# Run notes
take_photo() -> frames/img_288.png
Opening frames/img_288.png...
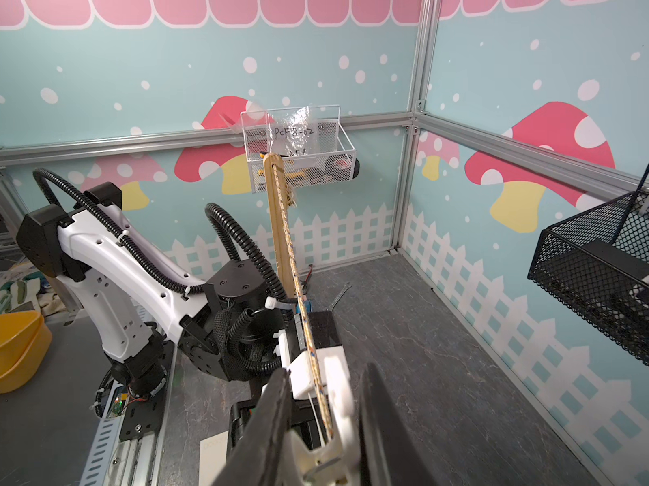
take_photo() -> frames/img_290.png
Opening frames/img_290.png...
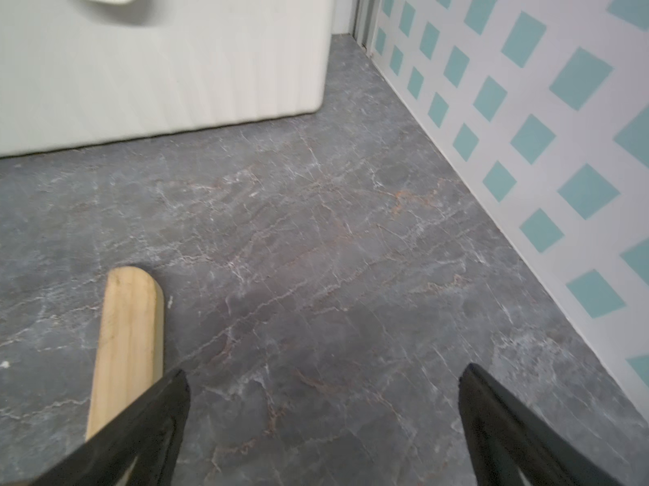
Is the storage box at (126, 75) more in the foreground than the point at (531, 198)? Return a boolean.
True
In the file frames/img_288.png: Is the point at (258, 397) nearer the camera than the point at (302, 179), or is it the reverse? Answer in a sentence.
It's the point at (258, 397).
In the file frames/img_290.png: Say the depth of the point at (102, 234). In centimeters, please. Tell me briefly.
Somewhere near 20.1 cm.
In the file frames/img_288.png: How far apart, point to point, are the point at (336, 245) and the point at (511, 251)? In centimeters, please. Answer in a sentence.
My estimate is 51.0 cm.
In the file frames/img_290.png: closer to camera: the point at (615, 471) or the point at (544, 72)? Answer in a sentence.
The closer one is the point at (615, 471).
